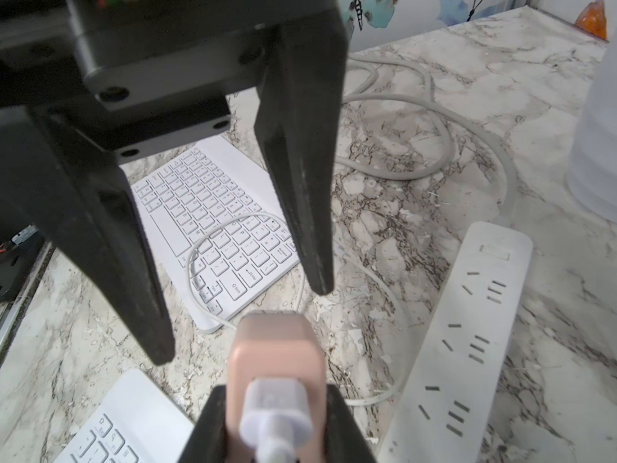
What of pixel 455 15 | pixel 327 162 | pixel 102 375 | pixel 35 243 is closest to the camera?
pixel 327 162

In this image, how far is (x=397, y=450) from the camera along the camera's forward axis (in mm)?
169

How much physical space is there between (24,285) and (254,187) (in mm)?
276

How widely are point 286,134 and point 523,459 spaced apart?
0.213 m

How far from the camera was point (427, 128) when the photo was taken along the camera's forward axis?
0.372m

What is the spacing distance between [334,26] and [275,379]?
0.270 ft

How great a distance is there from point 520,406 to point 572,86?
355 millimetres

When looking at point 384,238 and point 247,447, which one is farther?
point 384,238

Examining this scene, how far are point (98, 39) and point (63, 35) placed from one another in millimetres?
12

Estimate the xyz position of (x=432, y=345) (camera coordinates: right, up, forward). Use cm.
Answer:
(7.5, -6.6, 20.0)

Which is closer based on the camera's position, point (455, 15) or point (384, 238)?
point (384, 238)

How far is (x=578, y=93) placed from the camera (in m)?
0.378

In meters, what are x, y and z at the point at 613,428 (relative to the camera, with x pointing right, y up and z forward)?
(0.166, -0.102, 0.192)

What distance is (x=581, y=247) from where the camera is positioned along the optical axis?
0.856 ft

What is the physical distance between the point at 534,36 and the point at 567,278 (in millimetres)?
379

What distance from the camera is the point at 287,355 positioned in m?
0.077

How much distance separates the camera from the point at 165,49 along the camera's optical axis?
0.202ft

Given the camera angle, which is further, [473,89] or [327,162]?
[473,89]

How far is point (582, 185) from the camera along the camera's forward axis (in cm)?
27.4

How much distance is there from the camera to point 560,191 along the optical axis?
0.297 meters

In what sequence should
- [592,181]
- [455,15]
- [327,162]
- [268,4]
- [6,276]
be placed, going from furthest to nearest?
[455,15]
[6,276]
[592,181]
[327,162]
[268,4]

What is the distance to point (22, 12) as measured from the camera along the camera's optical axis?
0.055 meters

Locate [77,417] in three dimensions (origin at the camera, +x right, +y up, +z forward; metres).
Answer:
(-0.180, -0.135, 0.212)
